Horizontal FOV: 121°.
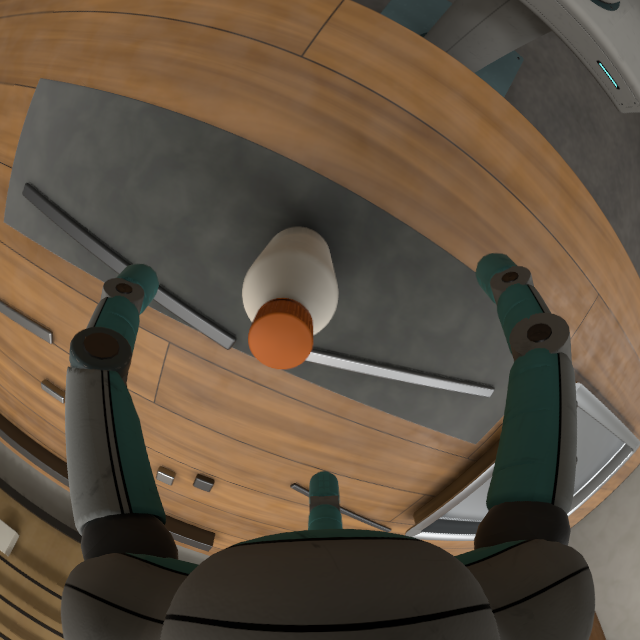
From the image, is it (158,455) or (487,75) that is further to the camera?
(487,75)

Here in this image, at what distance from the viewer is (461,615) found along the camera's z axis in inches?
0.66

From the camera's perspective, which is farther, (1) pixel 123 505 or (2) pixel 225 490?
(2) pixel 225 490

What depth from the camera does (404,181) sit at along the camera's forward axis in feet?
0.91

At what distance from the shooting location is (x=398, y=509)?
1.719 ft

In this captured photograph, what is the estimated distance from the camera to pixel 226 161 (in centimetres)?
26.4

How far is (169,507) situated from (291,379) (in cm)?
48.0

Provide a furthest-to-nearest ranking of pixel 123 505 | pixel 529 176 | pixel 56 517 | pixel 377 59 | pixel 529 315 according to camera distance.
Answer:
1. pixel 56 517
2. pixel 529 176
3. pixel 377 59
4. pixel 529 315
5. pixel 123 505

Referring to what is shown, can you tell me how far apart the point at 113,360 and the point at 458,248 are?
330mm

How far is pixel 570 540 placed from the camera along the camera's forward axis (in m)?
2.89

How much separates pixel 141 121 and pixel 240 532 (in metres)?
0.78

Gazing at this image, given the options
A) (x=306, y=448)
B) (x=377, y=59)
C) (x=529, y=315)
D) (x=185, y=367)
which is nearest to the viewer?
(x=529, y=315)

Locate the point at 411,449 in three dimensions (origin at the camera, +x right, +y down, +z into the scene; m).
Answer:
(0.146, 0.207, 0.440)

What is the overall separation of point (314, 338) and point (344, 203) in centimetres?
15.4

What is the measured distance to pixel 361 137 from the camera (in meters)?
0.26

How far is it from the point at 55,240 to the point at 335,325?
0.39 m

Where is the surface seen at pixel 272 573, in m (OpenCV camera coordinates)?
(-0.005, 0.024, 0.022)

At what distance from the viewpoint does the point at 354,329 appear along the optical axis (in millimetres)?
344

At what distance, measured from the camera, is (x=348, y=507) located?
0.51 meters

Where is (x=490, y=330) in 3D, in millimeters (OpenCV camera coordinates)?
(220, 14, 349)

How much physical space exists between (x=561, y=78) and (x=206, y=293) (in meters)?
1.77

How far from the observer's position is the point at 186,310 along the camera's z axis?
321mm

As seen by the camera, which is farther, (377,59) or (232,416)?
(232,416)
